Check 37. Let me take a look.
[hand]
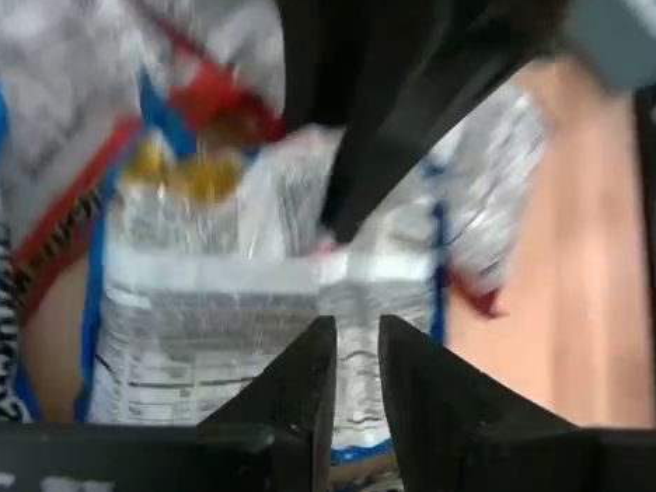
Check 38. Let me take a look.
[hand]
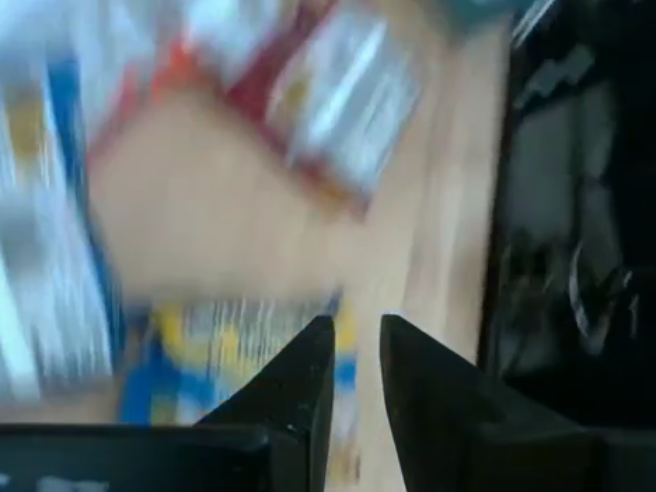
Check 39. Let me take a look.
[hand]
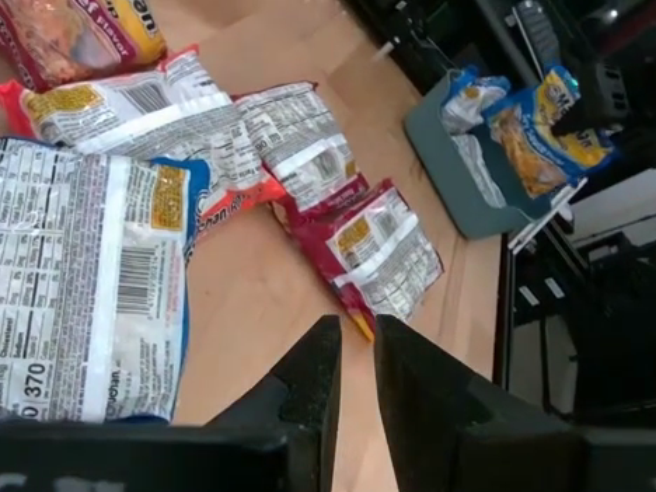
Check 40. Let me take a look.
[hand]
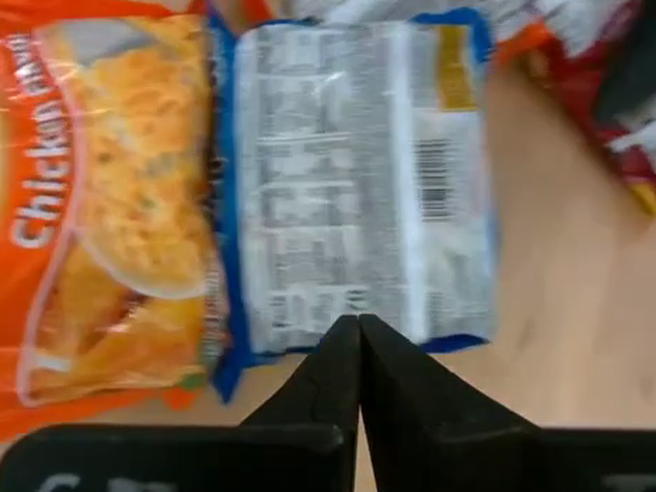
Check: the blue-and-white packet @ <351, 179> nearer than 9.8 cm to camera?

Nope.

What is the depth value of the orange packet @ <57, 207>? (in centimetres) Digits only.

11.8

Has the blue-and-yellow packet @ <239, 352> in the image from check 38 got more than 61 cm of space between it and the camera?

Nope.

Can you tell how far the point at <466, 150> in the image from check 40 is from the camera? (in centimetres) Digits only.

16.8

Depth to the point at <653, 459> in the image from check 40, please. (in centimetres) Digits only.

3.6

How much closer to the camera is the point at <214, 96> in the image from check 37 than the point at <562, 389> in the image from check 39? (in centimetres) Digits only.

250.9

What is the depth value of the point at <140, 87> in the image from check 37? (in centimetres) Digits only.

14.5

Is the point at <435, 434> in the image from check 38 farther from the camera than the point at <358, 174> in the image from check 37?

Nope.

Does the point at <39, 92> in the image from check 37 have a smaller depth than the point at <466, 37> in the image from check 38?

Yep.

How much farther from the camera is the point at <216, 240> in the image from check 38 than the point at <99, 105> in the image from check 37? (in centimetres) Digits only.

13.3

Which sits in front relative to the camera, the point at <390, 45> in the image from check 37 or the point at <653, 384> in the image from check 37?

point at <390, 45> in the image from check 37

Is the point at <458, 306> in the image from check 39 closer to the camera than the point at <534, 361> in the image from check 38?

Nope.

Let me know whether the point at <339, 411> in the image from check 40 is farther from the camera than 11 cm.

Nope.

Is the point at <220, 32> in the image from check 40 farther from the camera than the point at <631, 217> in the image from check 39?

Nope.

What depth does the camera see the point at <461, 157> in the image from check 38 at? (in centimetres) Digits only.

43.8

